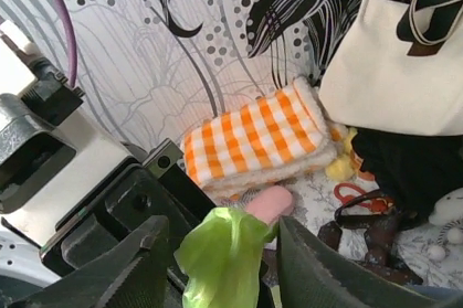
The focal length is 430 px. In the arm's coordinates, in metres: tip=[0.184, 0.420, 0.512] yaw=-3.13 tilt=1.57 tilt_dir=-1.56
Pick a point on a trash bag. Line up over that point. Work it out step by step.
Trash bag: pixel (218, 256)
Going straight down, the gripper lands at: (223, 224)
Error right in the image ≈ -0.004 m
Error up in the image ≈ -0.009 m
Image right, in the arm's axes = (cos(yaw), sin(yaw)) = (cos(-3.13), sin(-3.13)) = (-1.000, -0.012)
Image up, in the arm's axes = (-sin(yaw), cos(yaw)) = (0.012, -1.000)
Move = error right * image right + error up * image up = -0.004 * (-1.000, -0.012) + (-0.009) * (0.012, -1.000) = (0.004, 0.009) m
Target = tip + move = (0.184, 0.420) + (0.004, 0.009) = (0.188, 0.429) m
Length of the move = sqrt(0.004^2 + 0.009^2) = 0.010 m
Lined up before moving (within 0.02 m)? 0.010 < 0.02, so yes
